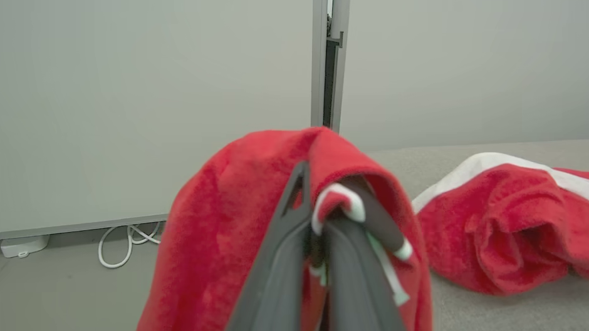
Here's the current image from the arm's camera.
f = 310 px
the spot at pixel [153, 146] depth estimate (centimetres) = 70
dist the spot at pixel [430, 221] to the spot at pixel [386, 8] (centimetres) = 53
nearer item, the spot at pixel [489, 234] vs the spot at pixel [388, 104] = spot at pixel [489, 234]
range delta the spot at pixel [156, 32] minus the spot at pixel [430, 221] (centimetres) = 33
true distance the spot at pixel [84, 199] to the spot at pixel [388, 104] (centimetres) = 75
distance from camera to the spot at pixel [386, 8] (centimetres) = 62
distance the spot at pixel [153, 146] to the spot at pixel [489, 234] (centimetres) = 67
the spot at pixel [84, 199] depth (centimetres) = 73
